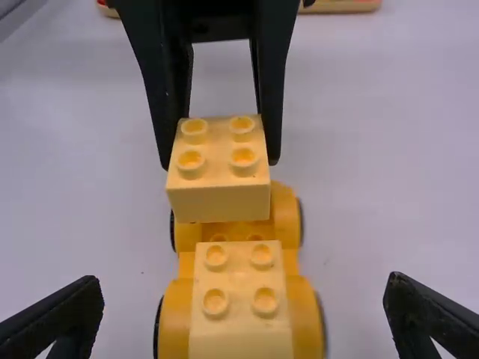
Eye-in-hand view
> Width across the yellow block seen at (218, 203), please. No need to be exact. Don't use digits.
thirty-two millimetres
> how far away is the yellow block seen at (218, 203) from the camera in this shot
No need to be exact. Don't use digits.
ninety-four millimetres
